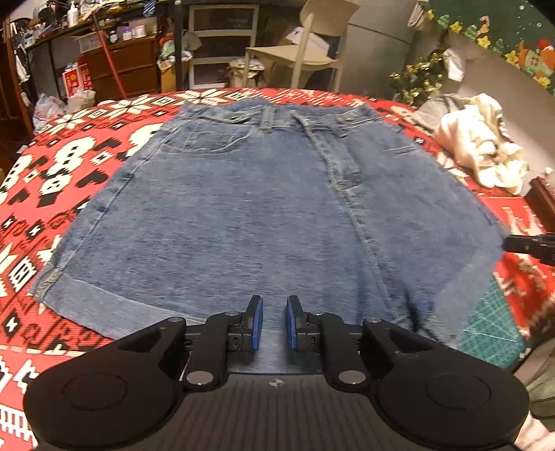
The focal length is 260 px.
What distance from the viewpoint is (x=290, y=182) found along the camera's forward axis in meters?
0.249

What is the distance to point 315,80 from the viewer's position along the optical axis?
1428mm

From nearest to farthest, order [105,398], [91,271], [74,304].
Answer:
[105,398] < [74,304] < [91,271]

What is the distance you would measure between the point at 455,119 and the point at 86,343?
0.585 m

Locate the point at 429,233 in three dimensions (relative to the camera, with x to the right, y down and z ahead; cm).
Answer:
(15.8, -1.0, 23.5)

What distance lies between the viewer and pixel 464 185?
31.9 centimetres

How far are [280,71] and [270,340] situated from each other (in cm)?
154.7

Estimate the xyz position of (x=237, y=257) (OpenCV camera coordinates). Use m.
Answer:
(-0.030, 0.011, 0.196)

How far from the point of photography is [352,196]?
0.795ft

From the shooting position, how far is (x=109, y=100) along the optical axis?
124.0cm

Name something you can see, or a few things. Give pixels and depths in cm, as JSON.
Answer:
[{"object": "jeans", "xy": [263, 207], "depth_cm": 22.7}]

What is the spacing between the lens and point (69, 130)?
304 millimetres

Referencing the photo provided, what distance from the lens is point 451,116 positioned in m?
0.358

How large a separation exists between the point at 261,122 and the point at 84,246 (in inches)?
9.91

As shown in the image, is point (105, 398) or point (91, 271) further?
point (91, 271)

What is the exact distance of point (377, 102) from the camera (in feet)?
1.592

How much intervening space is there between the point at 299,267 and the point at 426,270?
12.1 centimetres

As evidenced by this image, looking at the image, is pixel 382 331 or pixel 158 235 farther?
pixel 158 235
